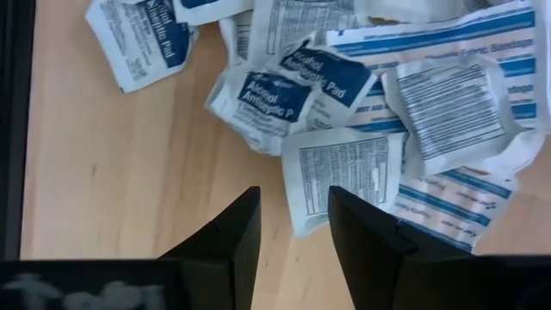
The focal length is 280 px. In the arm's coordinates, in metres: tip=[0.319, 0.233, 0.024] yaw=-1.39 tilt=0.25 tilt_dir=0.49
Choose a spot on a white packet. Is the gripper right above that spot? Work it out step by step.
White packet: at (339, 176)
Going straight down, the gripper lands at: (301, 190)
Error right in the picture ≈ 0.016 m
Error up in the picture ≈ 0.006 m
Picture right, in the arm's axes = (cos(yaw), sin(yaw)) = (cos(-1.39), sin(-1.39)) = (0.180, -0.984)
Picture up, in the arm's axes = (-sin(yaw), cos(yaw)) = (0.984, 0.180)
Move = error right × picture right + error up × picture up = 0.016 × (0.180, -0.984) + 0.006 × (0.984, 0.180) = (0.009, -0.015) m
New position = tip + move = (0.319, 0.233) + (0.009, -0.015) = (0.328, 0.218) m
Distance to move = √(0.009² + (-0.015)²) = 0.017 m
Lined up (within 0.02 m)? 0.017 < 0.02, so yes
